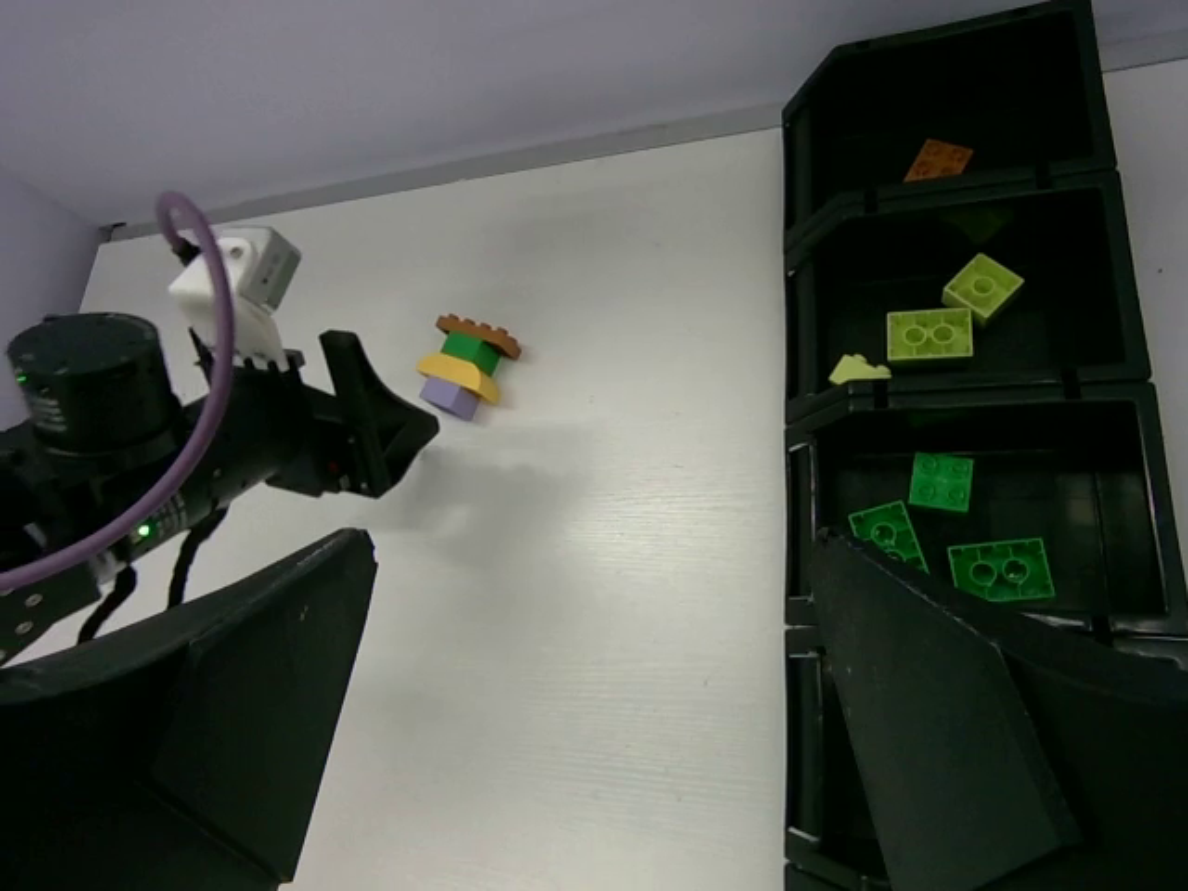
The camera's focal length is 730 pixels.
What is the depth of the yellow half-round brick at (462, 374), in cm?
56.1
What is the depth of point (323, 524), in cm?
58.8
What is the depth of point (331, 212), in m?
0.701
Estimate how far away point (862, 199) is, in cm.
42.3
